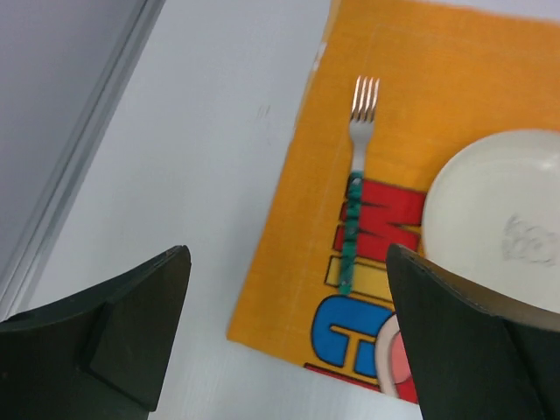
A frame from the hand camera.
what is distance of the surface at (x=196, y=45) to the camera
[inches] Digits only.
15.7
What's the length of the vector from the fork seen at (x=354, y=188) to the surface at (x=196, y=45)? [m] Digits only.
0.254
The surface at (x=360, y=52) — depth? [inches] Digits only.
14.9
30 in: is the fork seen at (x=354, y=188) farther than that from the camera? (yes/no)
no
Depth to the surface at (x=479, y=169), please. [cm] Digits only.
31.5
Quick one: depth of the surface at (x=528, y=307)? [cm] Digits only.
8.2
